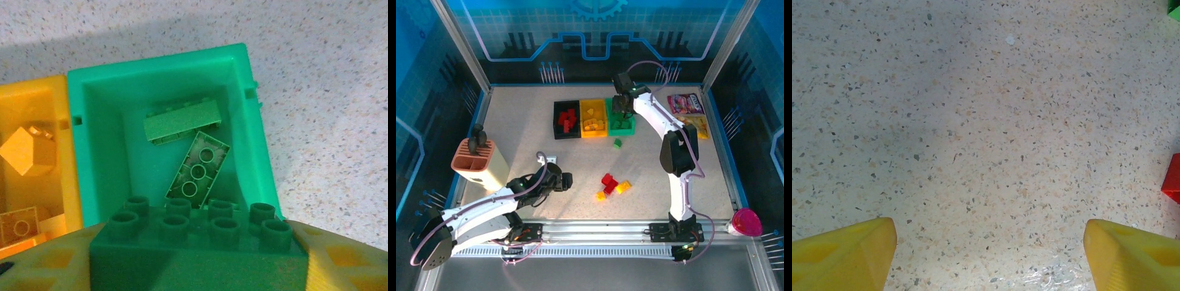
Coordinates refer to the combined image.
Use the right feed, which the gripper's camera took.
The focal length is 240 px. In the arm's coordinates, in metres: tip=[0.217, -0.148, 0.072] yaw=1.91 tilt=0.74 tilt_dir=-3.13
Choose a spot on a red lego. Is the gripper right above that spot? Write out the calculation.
Red lego: at (1173, 178)
Where the gripper would land: (962, 219)
Gap right in the picture ≈ 0.170 m
Gap up in the picture ≈ 0.029 m
Picture right, in the arm's axes = (cos(yaw), sin(yaw)) = (cos(1.91), sin(1.91)) = (-0.333, 0.943)
Picture up, in the arm's axes = (-sin(yaw), cos(yaw)) = (-0.943, -0.333)
Move = gap right * picture right + gap up * picture up = 0.170 * (-0.333, 0.943) + 0.029 * (-0.943, -0.333) = (-0.084, 0.151) m
Goal = tip + move = (0.217, -0.148) + (-0.084, 0.151) = (0.133, 0.003) m
Distance to move = sqrt((-0.084)^2 + 0.151^2) = 0.173 m
Lined up (within 0.02 m)? 0.173 >= 0.02, so no
